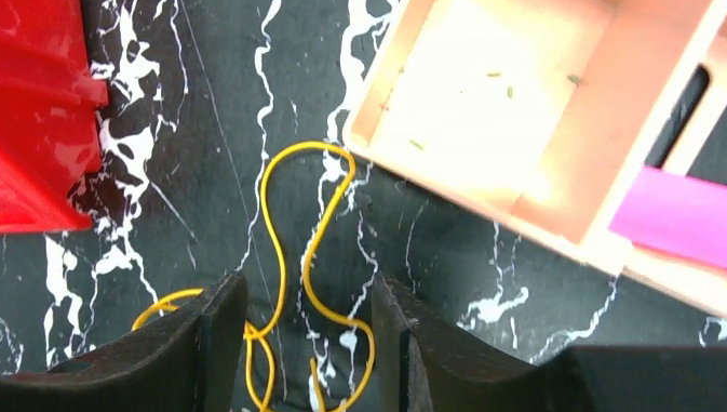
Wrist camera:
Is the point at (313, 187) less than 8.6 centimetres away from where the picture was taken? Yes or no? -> No.
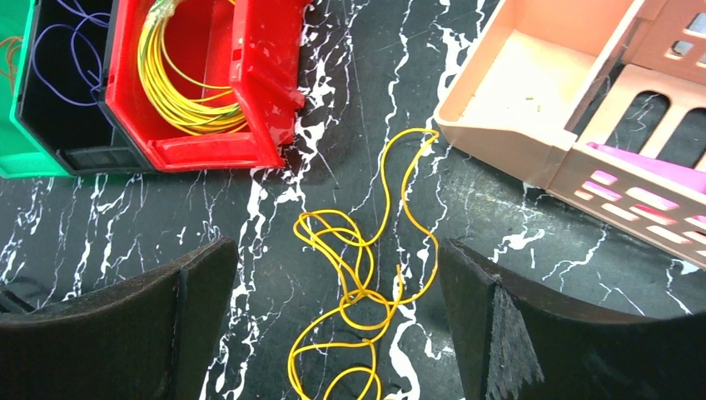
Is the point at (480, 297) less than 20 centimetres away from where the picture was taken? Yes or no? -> Yes.
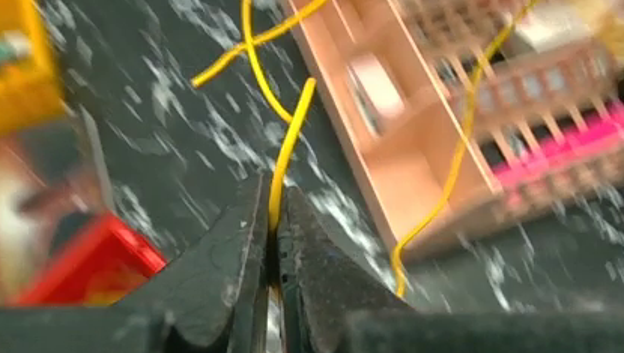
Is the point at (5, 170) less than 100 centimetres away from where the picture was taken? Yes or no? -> Yes.
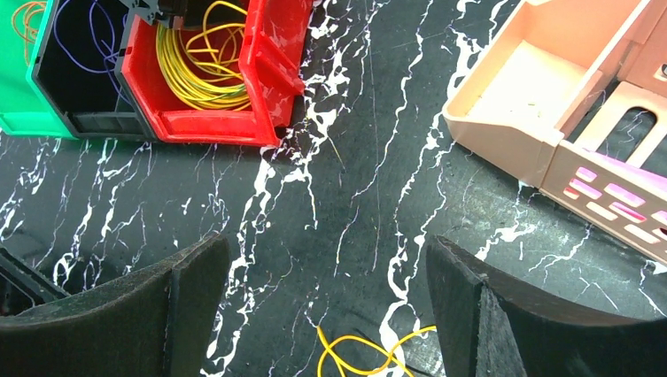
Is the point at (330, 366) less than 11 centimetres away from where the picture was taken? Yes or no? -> No.
